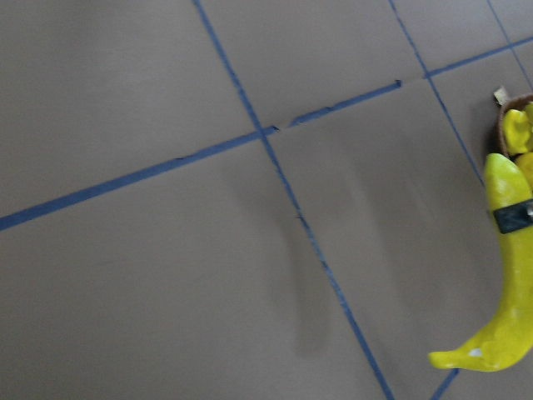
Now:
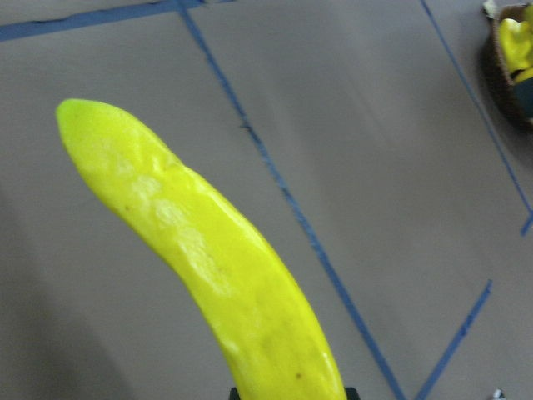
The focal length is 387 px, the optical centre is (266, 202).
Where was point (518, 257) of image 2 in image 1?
out of view
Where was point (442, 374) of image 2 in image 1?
out of view
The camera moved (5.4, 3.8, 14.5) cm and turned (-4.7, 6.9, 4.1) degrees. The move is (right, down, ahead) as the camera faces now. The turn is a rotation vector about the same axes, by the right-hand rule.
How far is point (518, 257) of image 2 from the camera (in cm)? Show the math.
Match in image 1: out of view, so can't triangulate
Depth ≈ 61.4 cm
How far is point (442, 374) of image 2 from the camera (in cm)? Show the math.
Match in image 1: out of view, so can't triangulate
Depth ≈ 43.0 cm
